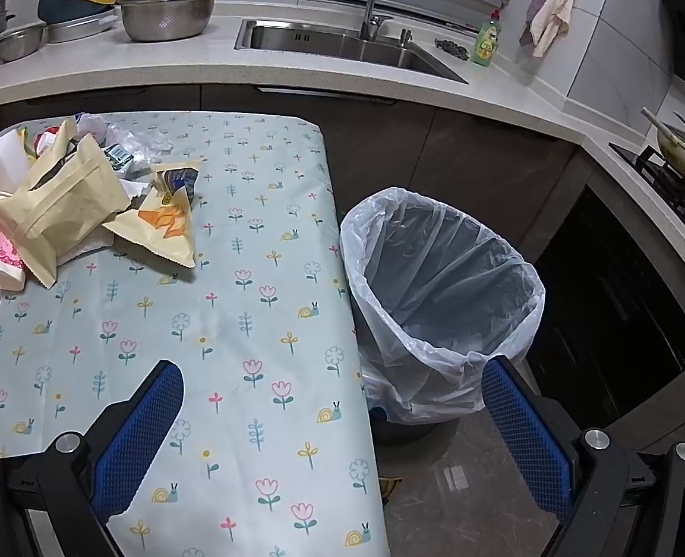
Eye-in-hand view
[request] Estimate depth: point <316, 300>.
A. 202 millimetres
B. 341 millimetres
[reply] B.
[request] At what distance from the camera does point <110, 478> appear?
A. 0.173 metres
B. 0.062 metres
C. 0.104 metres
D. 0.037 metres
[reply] B.
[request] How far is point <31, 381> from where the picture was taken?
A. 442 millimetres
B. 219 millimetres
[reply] B.
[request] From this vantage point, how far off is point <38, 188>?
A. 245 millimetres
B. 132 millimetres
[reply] A.
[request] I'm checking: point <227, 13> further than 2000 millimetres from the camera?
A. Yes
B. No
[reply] B.
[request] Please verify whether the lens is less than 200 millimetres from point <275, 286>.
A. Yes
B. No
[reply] B.
